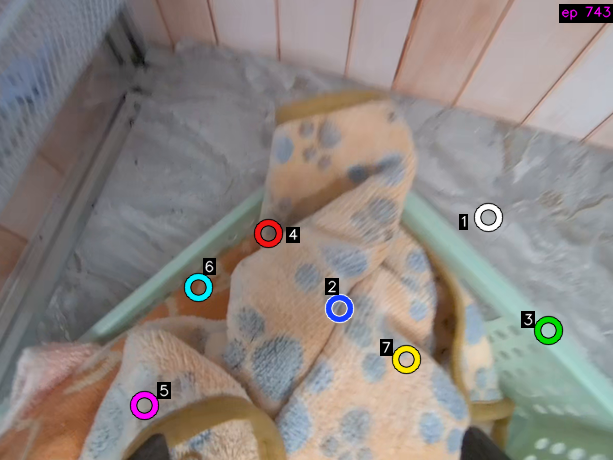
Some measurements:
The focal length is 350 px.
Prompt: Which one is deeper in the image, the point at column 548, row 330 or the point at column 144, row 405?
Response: The more distant is the point at column 548, row 330.

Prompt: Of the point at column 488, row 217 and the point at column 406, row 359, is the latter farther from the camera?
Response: no

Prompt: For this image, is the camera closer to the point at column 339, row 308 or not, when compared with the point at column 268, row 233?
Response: yes

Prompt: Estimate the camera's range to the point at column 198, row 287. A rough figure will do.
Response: The point at column 198, row 287 sits about 21 cm away.

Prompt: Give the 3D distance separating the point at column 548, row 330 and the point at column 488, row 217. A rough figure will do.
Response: Somewhere around 13 cm.

